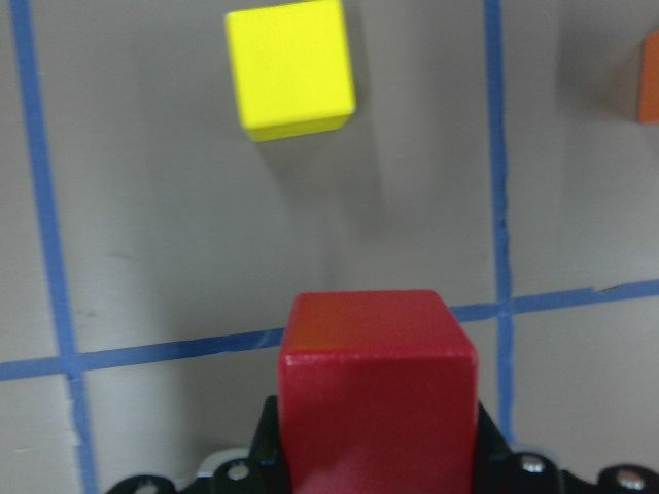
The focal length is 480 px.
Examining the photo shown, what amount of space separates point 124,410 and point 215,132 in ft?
0.553

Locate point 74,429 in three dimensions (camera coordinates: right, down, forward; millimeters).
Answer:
(-153, 106, 278)

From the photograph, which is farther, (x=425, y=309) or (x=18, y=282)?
(x=18, y=282)

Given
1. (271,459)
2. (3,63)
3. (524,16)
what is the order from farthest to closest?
(524,16), (3,63), (271,459)

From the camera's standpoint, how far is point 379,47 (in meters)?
0.263

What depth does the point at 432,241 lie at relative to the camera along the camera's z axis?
283 mm

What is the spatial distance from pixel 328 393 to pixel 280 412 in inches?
0.54

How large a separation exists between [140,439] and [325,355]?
21.5 centimetres

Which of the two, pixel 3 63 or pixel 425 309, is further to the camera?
pixel 3 63

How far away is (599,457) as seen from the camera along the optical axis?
1.028 ft

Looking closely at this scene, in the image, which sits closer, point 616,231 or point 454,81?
point 454,81

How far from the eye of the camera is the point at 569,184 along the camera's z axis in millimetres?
287

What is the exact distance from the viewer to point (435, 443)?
0.126 meters

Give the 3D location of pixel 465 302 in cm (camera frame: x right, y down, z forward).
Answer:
(7.7, 3.3, 29.0)

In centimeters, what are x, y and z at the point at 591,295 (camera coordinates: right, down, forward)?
(15.7, 3.0, 29.7)

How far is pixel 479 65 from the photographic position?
0.271 m

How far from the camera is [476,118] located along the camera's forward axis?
275 mm

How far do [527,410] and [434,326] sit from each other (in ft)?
0.681

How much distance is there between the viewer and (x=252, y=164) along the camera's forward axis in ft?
0.876

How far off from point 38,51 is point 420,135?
0.680ft

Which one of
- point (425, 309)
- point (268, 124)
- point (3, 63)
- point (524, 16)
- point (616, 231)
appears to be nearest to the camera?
point (425, 309)

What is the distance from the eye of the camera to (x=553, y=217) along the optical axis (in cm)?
28.8

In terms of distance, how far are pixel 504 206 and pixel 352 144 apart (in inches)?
3.82
